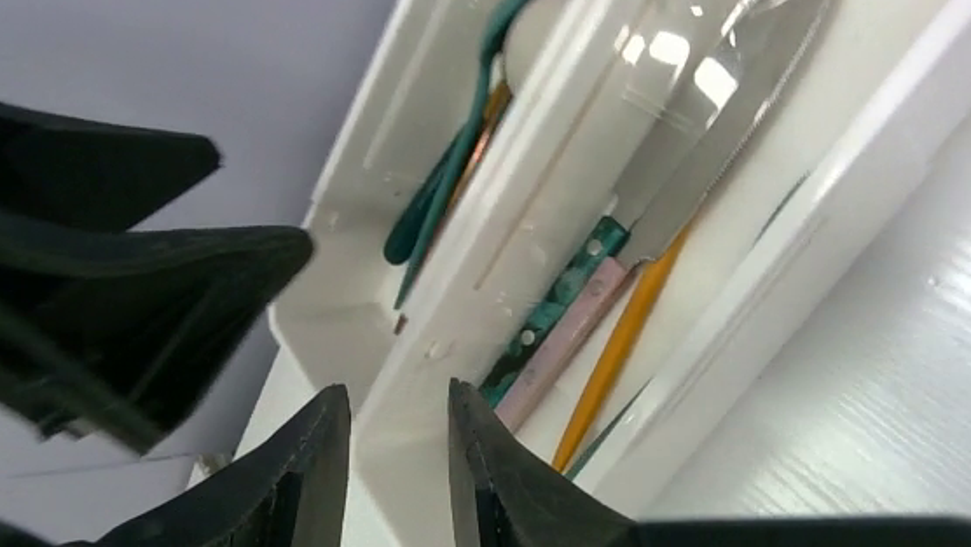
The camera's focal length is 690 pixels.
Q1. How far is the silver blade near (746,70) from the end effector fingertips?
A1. ~170 mm

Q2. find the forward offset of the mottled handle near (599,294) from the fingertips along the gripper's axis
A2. ~89 mm

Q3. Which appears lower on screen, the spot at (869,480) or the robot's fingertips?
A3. the spot at (869,480)

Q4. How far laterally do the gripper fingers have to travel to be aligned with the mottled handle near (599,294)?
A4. 72 mm right

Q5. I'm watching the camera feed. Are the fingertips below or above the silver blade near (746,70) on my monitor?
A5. below

